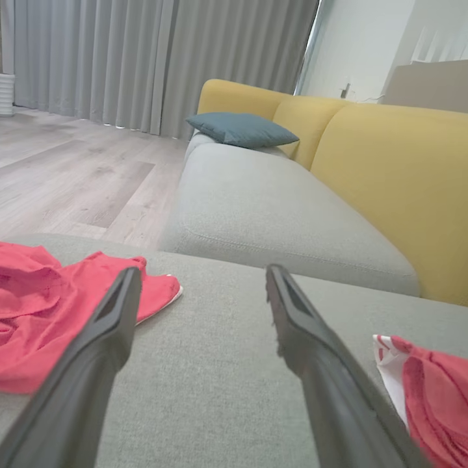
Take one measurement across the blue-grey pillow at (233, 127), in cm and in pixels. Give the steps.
Real size: about 64.5 cm
Edge pixels: (187, 119), (297, 140)
Apparent size = sqrt((297 - 187)^2 + (140 - 119)^2) = 112 px
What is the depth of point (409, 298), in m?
0.479
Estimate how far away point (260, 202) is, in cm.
77.4
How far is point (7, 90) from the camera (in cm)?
279.4
